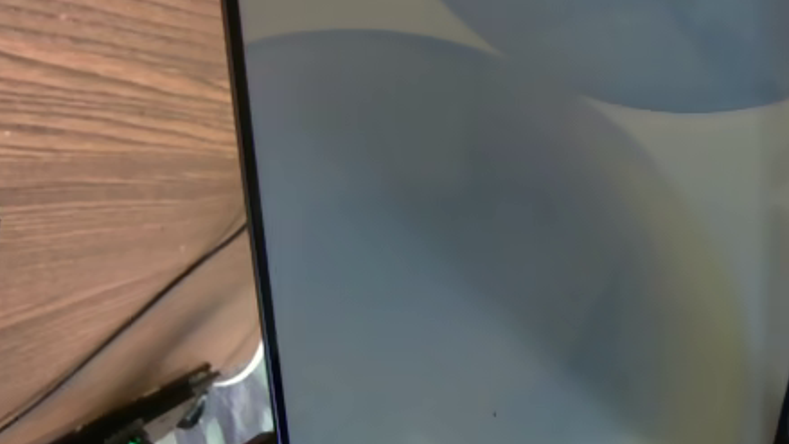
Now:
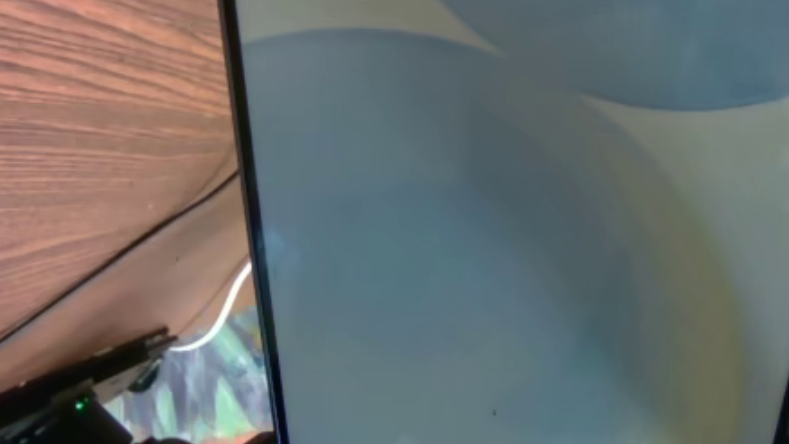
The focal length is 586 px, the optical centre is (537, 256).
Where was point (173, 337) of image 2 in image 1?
[216, 372]
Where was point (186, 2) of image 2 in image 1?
[196, 51]
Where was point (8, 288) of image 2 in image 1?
[56, 338]
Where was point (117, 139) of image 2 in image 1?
[144, 187]
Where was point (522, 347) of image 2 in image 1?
[514, 364]
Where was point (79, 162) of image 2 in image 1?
[111, 213]
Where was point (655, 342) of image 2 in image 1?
[644, 348]
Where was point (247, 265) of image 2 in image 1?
hidden
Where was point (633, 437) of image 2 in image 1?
out of view
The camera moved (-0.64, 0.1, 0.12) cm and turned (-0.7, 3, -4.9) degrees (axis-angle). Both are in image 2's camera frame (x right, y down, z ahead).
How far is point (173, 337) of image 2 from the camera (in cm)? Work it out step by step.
Same point in image 1: (216, 372)
Lens distortion: small
Corrected for the turn = (216, 372) rotated by (0.7, -3, 4.9) degrees = (167, 338)
Disparity in x = 167 - 173 = -6 px, too small to triangulate
Estimated depth ≈ 67.2 cm
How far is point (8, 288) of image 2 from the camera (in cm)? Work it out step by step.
Same point in image 1: (56, 338)
Lens distortion: too large to triangulate
Estimated depth ≈ 35.0 cm
